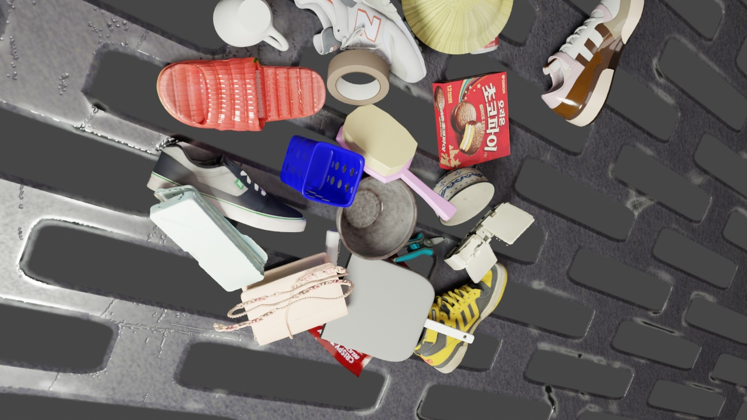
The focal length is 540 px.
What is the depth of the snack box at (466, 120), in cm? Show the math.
Edge pixels: (471, 77), (471, 165)
Physical size across the view ≈ 16.0 cm
Size in pixels = 165 - 77 = 88 px
Depth = focal length * physical size / size in pixels = 540 * 16.0 / 88 = 98.2 cm
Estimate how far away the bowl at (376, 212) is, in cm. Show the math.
Edge pixels: (371, 176), (371, 260)
Physical size across the view ≈ 14.0 cm
Size in pixels = 260 - 176 = 84 px
Depth = focal length * physical size / size in pixels = 540 * 14.0 / 84 = 90.0 cm
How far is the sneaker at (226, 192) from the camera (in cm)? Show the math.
Edge pixels: (153, 167), (306, 223)
Physical size across the view ≈ 23.8 cm
Size in pixels = sqrt((306 - 153)^2 + (223 - 167)^2) = 163 px
Depth = focal length * physical size / size in pixels = 540 * 23.8 / 163 = 78.8 cm
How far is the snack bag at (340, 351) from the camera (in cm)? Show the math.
Edge pixels: (324, 349), (408, 265)
Physical size across the view ≈ 21.0 cm
Size in pixels = sqrt((408 - 324)^2 + (349 - 265)^2) = 119 px
Depth = focal length * physical size / size in pixels = 540 * 21.0 / 119 = 95.3 cm
